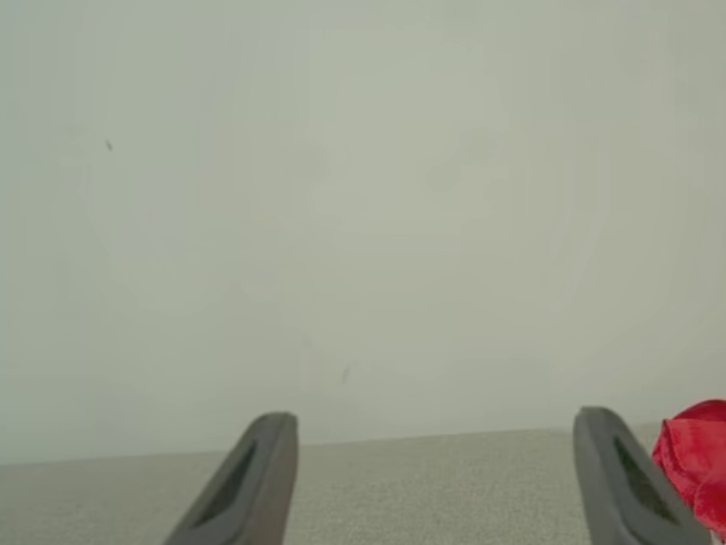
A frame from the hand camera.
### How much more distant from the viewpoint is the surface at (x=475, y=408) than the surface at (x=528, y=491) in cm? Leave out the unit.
27.7

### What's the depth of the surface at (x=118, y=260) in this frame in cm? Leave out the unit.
72.1

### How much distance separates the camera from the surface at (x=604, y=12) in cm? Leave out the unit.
59.1

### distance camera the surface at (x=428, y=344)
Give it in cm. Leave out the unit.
67.9

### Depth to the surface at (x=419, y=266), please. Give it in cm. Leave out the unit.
66.5

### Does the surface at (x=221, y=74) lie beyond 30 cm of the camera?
yep

